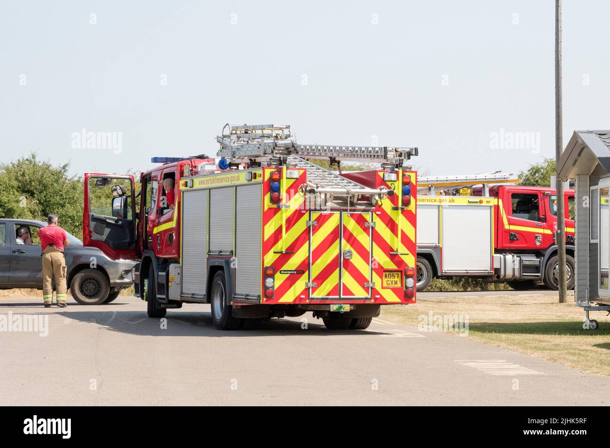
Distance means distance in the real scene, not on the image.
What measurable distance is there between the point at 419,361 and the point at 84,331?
6.19 metres

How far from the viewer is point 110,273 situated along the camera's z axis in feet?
70.9

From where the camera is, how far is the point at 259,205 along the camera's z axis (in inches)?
565

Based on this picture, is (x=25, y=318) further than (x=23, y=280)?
No

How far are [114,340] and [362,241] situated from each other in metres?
4.13

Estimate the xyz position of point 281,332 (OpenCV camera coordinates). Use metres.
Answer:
(-0.39, 1.78, 15.33)

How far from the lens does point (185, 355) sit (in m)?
11.9

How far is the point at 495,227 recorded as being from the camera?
27203 millimetres

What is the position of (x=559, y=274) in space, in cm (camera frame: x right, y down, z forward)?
(618, 124, 2273)

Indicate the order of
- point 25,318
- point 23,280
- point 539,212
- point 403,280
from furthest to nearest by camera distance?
1. point 539,212
2. point 23,280
3. point 25,318
4. point 403,280

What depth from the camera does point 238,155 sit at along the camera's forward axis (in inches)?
612

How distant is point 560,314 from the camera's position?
19.1m

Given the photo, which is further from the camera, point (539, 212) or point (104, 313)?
point (539, 212)

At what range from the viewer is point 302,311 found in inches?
605

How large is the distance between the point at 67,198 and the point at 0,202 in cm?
431

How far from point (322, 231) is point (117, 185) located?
609 cm

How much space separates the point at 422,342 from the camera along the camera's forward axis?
1393cm

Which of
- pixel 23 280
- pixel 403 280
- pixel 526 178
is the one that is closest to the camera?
pixel 403 280

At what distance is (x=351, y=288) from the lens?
14.7 metres

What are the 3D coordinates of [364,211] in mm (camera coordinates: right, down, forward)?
(950, -198, 14875)

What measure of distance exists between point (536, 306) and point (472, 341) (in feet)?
26.3

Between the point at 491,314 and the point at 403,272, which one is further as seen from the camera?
the point at 491,314

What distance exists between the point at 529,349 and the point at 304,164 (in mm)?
4985
